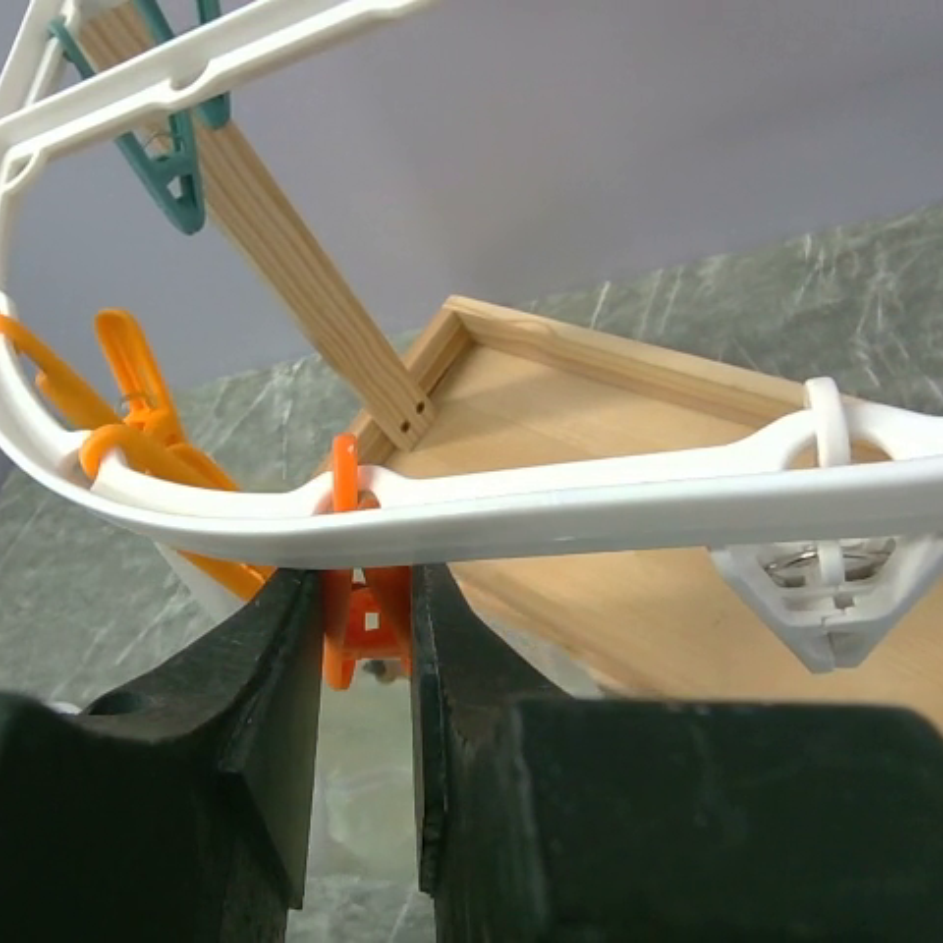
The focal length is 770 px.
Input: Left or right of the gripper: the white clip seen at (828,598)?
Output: Right.
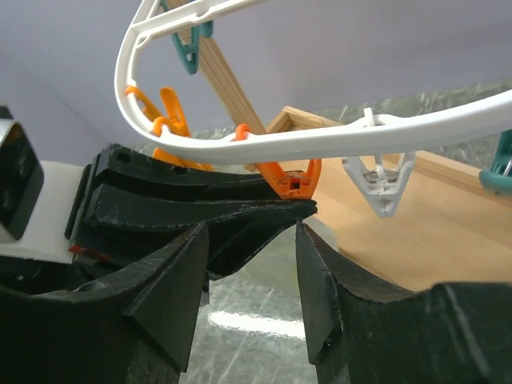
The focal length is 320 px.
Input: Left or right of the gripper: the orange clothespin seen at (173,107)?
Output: Left.
